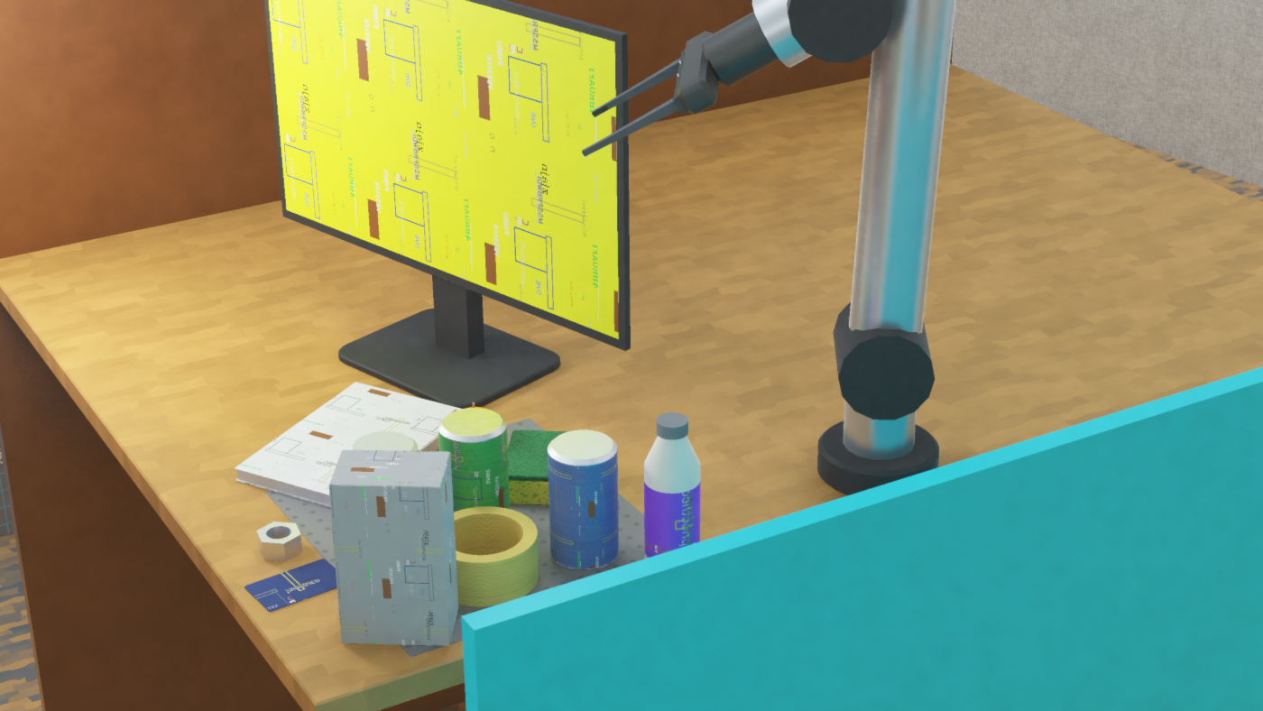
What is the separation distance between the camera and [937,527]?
165.0 cm

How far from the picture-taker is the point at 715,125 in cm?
315.2

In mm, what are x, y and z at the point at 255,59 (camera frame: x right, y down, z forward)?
(-490, -387, 2812)

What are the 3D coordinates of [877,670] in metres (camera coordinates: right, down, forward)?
(0.191, 0.246, 1.678)

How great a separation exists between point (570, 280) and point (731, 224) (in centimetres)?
59.1

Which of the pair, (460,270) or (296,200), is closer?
(460,270)

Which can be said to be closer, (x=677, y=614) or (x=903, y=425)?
(x=677, y=614)

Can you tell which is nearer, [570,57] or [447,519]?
[447,519]

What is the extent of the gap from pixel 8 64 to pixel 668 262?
849mm

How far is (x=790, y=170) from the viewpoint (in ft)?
9.808

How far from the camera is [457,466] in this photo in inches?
81.25

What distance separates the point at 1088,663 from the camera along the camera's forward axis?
180.7 cm

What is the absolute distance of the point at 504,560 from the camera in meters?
1.993

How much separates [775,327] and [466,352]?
14.54 inches

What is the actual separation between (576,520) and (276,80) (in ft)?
2.486

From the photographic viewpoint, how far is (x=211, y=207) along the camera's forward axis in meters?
2.862

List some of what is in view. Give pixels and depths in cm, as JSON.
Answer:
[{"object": "box", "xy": [394, 547], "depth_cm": 190.6}, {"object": "bottle", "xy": [671, 488], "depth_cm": 200.5}]

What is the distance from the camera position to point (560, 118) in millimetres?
2198
